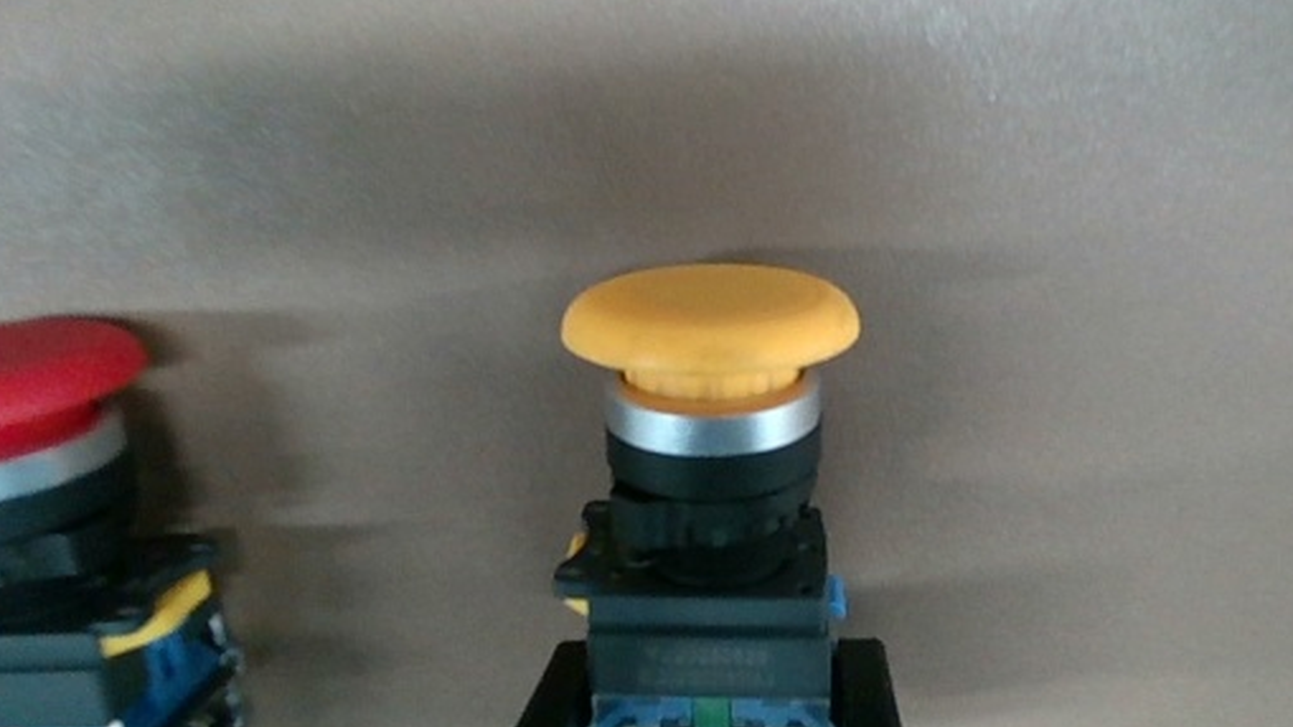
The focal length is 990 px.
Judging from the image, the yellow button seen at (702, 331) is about 0.042 m long.
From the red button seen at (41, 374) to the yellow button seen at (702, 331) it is 0.095 m.
